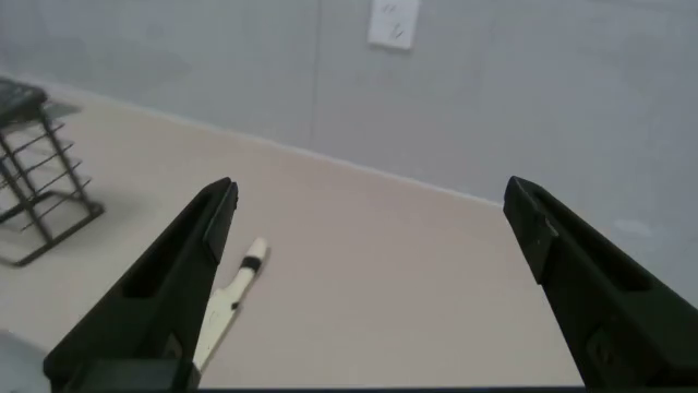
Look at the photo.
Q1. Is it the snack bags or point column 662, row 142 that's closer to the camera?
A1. I can't tell, because I don't see any snack bags.

